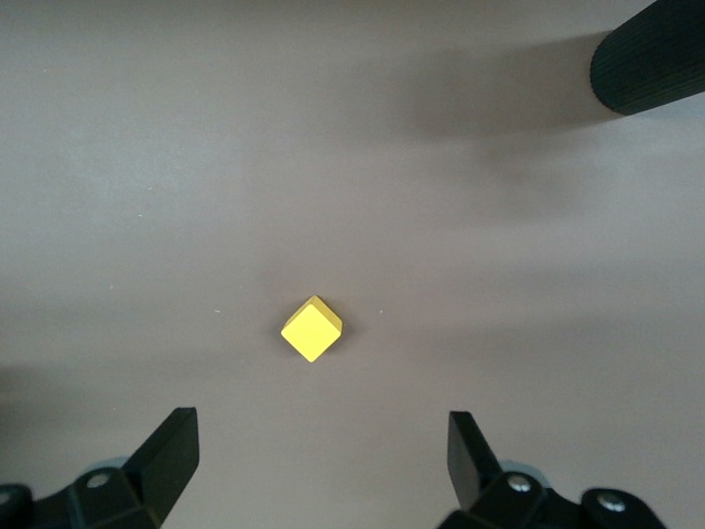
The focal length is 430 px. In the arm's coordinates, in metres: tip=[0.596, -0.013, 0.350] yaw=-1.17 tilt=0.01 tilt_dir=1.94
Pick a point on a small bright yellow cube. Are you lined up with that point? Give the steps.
Small bright yellow cube: at (314, 325)
Going straight down, the gripper lands at: (347, 282)
Gap right in the image ≈ -0.035 m
Gap up in the image ≈ -0.038 m
Image right, in the arm's axes = (cos(yaw), sin(yaw)) = (cos(-1.17), sin(-1.17)) = (0.390, -0.921)
Image up, in the arm's axes = (-sin(yaw), cos(yaw)) = (0.921, 0.390)
Move = gap right × image right + gap up × image up = -0.035 × (0.390, -0.921) + (-0.038) × (0.921, 0.390) = (-0.049, 0.017) m
Goal = tip + move = (0.596, -0.013) + (-0.049, 0.017) = (0.547, 0.004) m
Distance to move = √((-0.049)² + 0.017²) = 0.052 m
Lined up (within 0.02 m)? 0.052 ≥ 0.02, so no
